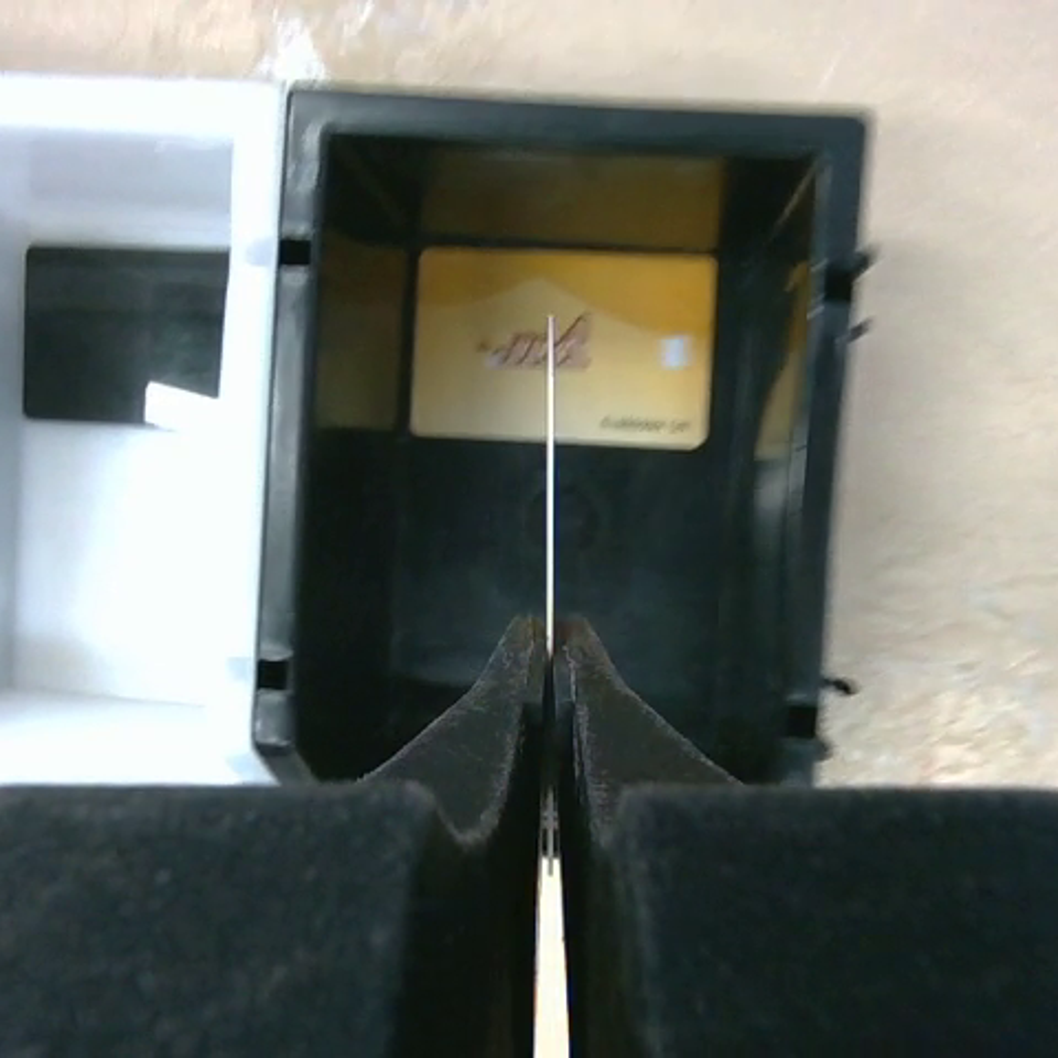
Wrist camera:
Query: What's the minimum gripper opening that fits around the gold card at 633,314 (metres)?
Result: About 0.05 m.
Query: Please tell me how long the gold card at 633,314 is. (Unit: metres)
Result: I make the gold card at 633,314 about 0.09 m.
